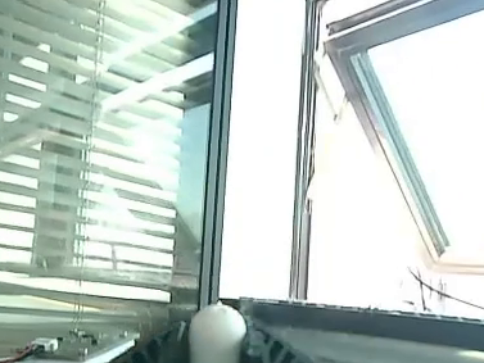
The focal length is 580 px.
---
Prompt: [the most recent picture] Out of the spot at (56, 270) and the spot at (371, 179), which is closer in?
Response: the spot at (56, 270)

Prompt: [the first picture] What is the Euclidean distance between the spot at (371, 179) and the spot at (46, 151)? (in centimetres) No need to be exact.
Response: around 58 centimeters

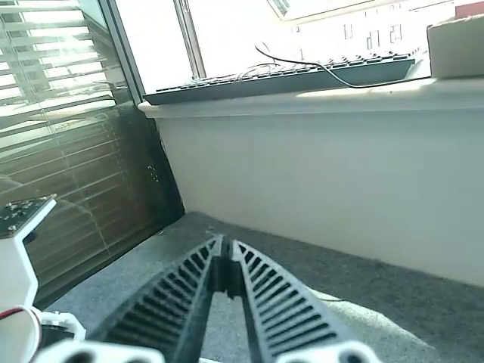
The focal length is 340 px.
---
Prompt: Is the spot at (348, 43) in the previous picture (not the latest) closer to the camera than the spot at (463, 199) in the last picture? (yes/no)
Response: no

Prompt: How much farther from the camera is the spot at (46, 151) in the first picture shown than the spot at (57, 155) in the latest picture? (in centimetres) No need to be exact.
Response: 10 centimeters

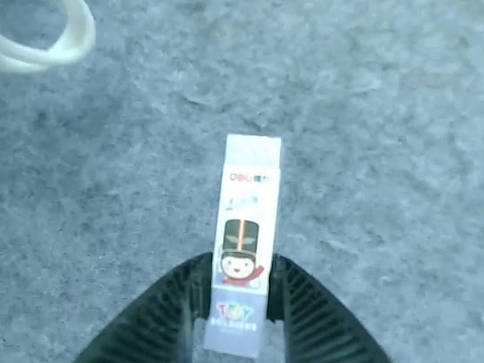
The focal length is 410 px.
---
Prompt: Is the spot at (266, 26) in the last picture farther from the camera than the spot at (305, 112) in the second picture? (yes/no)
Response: no

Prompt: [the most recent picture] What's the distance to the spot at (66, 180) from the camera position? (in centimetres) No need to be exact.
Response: around 20 centimeters

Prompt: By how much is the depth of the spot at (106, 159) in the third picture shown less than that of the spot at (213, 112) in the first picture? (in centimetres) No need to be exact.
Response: 76 centimeters

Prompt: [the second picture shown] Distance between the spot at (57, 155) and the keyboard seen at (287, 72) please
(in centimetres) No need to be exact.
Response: around 51 centimeters

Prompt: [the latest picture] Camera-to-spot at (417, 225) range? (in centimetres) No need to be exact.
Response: around 17 centimeters

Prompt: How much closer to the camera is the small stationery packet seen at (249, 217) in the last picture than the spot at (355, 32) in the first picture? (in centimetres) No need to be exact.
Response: 90 centimeters

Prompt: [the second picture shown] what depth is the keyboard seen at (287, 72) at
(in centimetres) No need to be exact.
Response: around 44 centimeters

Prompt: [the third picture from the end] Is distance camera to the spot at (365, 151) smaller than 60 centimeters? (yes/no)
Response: no

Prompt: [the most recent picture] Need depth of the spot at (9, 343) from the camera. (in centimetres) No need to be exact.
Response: around 20 centimeters

